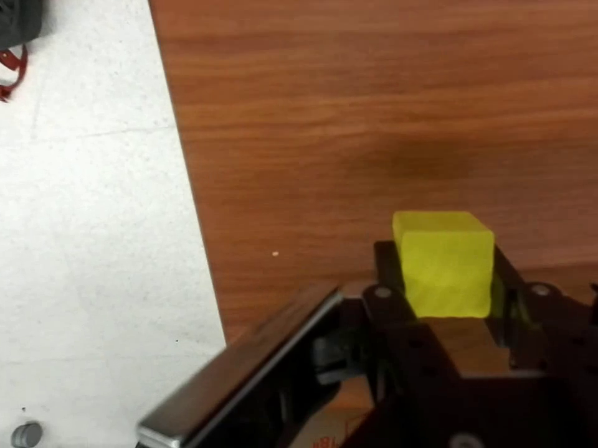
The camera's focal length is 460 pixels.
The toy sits 14.3 centimetres from the camera.
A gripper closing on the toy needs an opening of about 2.9 centimetres.
